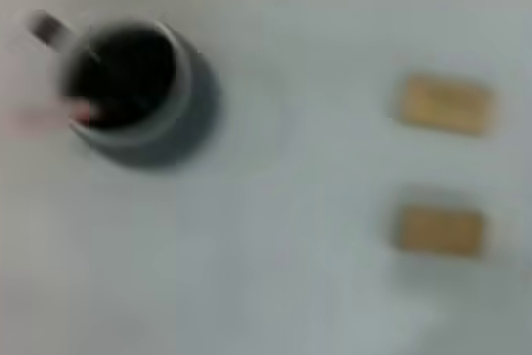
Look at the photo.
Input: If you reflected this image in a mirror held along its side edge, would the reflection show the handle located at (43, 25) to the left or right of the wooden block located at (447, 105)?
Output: right
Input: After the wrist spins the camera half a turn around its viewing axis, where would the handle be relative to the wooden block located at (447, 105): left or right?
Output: right
